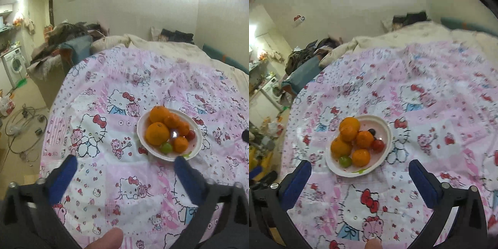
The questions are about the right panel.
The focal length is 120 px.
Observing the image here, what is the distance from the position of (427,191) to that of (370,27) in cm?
168.8

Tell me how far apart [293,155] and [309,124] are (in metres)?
0.143

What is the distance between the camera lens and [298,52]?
73.6 centimetres

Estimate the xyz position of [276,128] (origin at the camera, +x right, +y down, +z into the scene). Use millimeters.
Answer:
(-1614, 52, 1479)

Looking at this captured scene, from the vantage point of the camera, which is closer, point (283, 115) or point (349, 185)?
point (349, 185)

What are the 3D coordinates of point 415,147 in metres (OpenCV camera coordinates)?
(0.100, 0.052, 0.260)

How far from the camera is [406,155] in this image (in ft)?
0.840

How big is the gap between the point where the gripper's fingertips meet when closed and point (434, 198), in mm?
88

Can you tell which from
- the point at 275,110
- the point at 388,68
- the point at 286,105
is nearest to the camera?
the point at 388,68

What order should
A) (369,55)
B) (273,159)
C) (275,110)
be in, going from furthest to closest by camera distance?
(275,110)
(273,159)
(369,55)

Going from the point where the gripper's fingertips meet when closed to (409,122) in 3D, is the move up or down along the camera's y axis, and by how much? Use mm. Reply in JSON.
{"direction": "up", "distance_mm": 45}

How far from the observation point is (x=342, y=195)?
0.795 feet

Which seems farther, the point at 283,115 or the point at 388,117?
the point at 283,115

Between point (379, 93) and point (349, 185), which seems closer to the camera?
point (349, 185)

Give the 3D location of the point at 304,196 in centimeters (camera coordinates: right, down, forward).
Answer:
(-18.9, 20.4, 24.4)

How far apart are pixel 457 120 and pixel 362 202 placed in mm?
304

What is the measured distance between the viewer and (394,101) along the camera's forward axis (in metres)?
0.386

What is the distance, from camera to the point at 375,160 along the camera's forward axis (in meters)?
0.274

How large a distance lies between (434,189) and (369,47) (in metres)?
0.908

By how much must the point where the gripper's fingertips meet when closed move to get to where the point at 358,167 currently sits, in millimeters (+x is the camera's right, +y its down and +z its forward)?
(-22, 67, 153)

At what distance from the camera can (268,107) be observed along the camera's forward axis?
175.3 centimetres

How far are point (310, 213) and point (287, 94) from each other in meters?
0.858

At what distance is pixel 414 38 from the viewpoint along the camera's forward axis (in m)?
0.785

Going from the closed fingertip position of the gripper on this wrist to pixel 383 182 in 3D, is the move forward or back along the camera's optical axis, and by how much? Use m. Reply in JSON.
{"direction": "forward", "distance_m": 0.106}

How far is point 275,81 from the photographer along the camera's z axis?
197.3 centimetres

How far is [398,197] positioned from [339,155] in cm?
18.3

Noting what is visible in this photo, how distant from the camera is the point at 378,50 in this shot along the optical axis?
0.677 meters
